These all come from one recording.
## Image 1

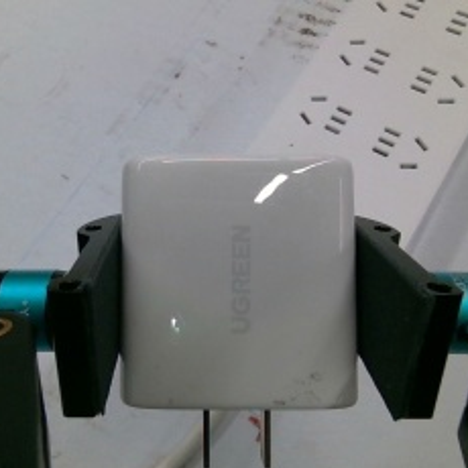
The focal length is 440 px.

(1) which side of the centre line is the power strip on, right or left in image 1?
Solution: Right
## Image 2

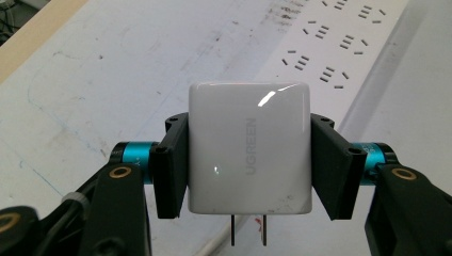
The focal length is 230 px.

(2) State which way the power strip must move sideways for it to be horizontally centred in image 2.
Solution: Left
